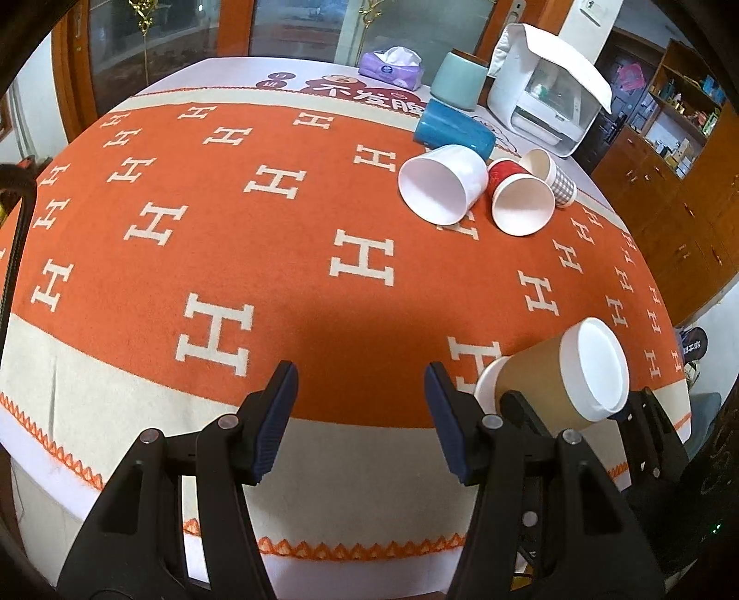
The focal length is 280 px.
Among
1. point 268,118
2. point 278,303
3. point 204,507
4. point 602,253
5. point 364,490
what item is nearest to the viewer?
point 204,507

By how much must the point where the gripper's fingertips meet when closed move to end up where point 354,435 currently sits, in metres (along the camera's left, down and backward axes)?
(0.005, 0.046, -0.014)

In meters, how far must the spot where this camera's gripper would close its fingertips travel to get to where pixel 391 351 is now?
0.05

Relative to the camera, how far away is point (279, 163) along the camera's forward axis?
258 millimetres

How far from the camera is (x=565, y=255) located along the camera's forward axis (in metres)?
0.30

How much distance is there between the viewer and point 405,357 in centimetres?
17.8

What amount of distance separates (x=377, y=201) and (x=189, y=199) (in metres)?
0.17

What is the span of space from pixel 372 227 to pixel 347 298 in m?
0.07

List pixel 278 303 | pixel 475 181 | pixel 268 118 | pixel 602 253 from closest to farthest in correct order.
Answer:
pixel 278 303, pixel 475 181, pixel 268 118, pixel 602 253

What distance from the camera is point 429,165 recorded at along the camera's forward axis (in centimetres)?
22.2

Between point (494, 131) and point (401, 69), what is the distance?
0.25 metres

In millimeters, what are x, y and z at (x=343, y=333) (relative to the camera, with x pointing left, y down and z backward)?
(12, 27, -178)

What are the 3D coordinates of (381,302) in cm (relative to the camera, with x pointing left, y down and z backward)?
(-1.3, 0.8, -19.6)

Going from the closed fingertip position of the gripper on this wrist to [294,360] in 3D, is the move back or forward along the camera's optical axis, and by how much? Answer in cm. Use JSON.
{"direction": "forward", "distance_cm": 3.0}

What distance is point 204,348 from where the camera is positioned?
149 mm

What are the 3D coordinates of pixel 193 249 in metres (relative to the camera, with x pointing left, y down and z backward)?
(0.126, -0.031, -0.183)

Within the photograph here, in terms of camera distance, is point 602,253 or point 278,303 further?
point 602,253

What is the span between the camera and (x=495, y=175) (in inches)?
10.83

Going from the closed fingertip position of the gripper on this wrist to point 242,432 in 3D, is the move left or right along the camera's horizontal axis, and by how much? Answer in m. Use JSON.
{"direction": "left", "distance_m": 0.037}

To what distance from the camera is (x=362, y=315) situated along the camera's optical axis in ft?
0.61

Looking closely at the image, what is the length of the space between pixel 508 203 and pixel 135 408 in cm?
36.6

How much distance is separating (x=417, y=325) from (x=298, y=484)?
12.8cm

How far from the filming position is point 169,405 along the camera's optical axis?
0.410 feet

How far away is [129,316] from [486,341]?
10.16 inches

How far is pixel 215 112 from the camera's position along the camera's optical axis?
0.30 m

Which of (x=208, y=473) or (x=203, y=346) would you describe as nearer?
(x=208, y=473)

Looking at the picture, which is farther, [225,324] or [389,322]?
[389,322]
